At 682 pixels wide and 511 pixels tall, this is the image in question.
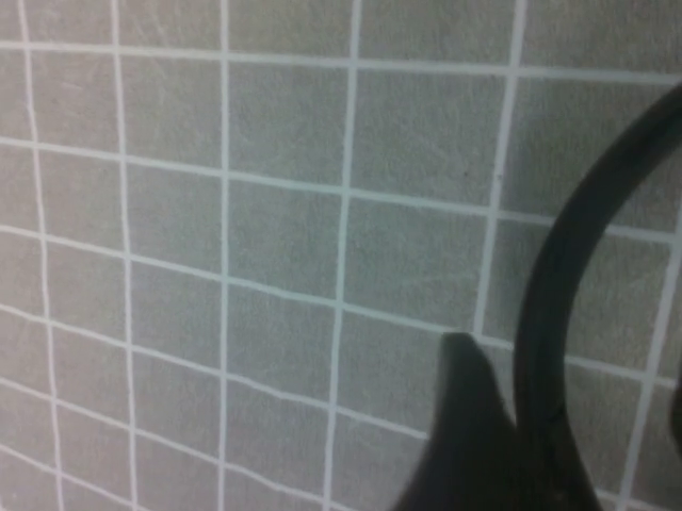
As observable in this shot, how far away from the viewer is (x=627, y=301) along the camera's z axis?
167mm

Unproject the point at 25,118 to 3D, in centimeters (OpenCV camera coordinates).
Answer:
(-12.3, -5.8, 26.1)

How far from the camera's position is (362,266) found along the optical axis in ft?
0.66

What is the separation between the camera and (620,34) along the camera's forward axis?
155 millimetres

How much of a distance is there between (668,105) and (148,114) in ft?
0.54

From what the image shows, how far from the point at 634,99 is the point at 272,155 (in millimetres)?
107

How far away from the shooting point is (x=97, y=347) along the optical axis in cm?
26.9

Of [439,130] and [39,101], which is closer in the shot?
[439,130]

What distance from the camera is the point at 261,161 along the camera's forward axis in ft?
0.70

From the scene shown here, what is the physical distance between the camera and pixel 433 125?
0.597 ft

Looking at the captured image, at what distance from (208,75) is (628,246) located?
0.457ft

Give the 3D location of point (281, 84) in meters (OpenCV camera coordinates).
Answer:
(-0.016, -0.056, 0.202)

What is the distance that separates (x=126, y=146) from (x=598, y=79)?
0.16 m

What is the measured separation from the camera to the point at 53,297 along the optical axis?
27.5 cm

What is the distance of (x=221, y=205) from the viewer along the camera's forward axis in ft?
0.73

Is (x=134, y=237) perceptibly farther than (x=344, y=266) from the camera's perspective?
Yes

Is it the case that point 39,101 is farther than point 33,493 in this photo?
No
